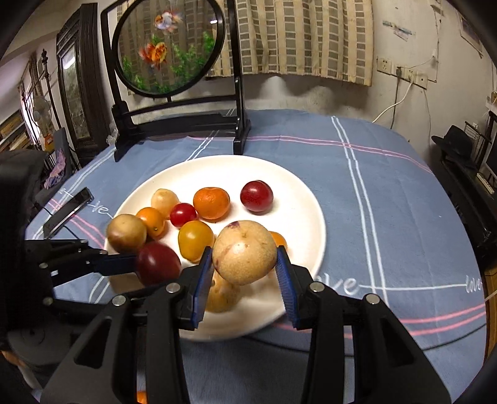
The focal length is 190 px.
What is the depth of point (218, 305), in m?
0.137
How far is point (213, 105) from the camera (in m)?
1.000
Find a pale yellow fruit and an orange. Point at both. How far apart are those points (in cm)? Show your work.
Pale yellow fruit: at (244, 250), depth ≈ 10.1 cm
Orange: at (211, 202), depth ≈ 21.5 cm
Gap across the image ≈ 4.6 cm
Depth gap = 21.5 - 10.1 = 11.4 cm
Total distance = √(gap across the image² + depth gap²) = √(4.6² + 11.4²) = 12.3 cm
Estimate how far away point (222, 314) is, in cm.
14.4
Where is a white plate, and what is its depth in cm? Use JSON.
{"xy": [295, 215], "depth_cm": 21.6}
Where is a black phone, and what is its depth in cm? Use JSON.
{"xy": [83, 197], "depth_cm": 30.2}
